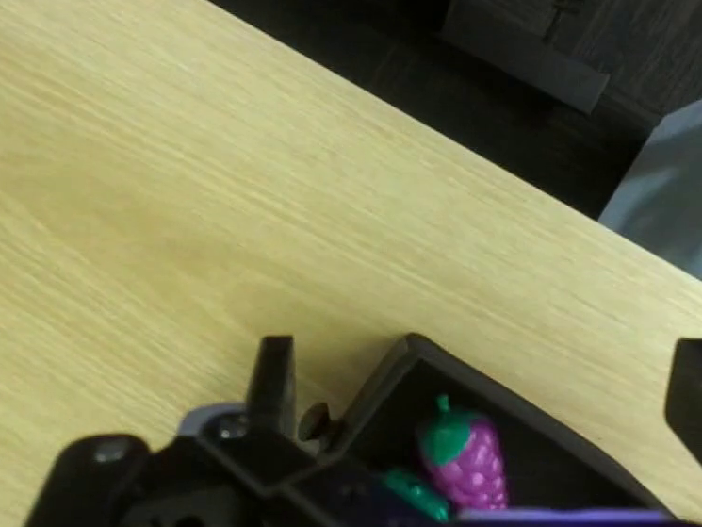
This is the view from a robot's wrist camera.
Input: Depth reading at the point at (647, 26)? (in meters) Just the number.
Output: 1.118
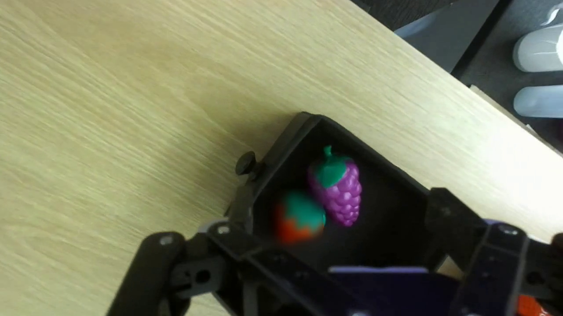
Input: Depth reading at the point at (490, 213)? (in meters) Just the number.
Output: 0.344
